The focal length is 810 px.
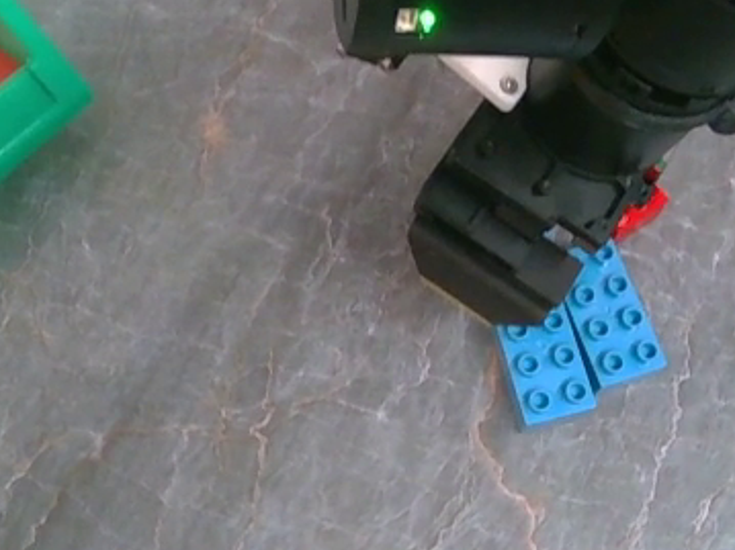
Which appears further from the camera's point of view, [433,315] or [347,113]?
[347,113]

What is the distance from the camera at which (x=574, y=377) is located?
0.334 metres

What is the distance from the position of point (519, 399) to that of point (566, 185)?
0.108 m

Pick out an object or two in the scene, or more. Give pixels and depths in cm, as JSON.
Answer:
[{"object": "green bin", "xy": [1, 138], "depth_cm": 36.5}, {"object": "blue legos", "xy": [582, 348], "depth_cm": 34.1}]

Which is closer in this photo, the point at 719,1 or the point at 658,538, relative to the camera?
the point at 719,1

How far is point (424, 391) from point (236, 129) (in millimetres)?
161

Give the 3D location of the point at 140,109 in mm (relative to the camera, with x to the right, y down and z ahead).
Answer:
(-111, -82, 413)

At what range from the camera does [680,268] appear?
371 millimetres

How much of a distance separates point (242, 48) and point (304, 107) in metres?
0.048

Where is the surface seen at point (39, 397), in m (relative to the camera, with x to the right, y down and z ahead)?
(-0.140, 0.053, 0.360)

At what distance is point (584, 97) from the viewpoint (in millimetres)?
234

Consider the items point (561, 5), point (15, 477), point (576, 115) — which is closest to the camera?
point (561, 5)

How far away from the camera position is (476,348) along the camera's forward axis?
36.0 centimetres

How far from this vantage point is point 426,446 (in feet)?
1.130

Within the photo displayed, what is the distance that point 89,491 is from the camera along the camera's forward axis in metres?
0.344

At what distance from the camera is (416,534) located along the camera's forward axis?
331 millimetres

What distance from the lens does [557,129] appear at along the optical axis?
0.253m

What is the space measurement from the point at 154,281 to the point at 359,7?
0.235 metres
